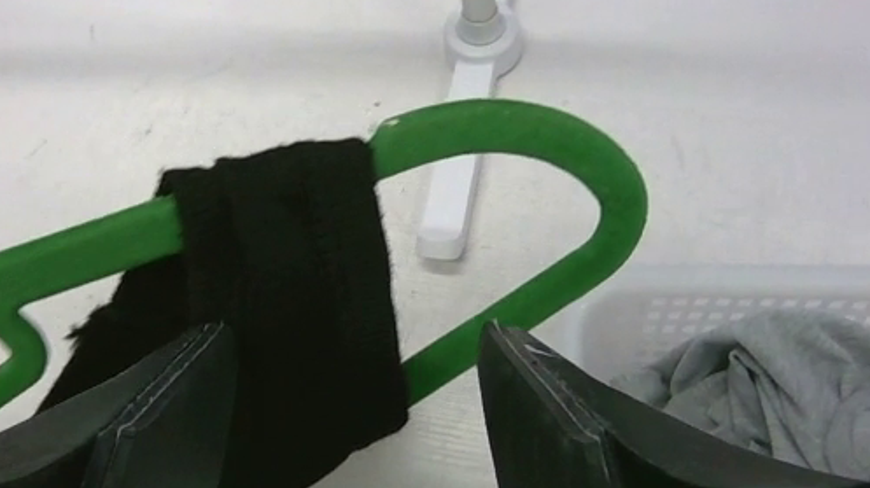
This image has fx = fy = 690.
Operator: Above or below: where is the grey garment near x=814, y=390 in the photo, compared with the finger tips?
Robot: Below.
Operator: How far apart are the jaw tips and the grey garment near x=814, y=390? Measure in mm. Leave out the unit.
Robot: 267
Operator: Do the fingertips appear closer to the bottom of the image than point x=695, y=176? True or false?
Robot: True.
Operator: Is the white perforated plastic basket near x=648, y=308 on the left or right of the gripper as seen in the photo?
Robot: right
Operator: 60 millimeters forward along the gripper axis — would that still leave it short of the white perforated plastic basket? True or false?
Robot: True.
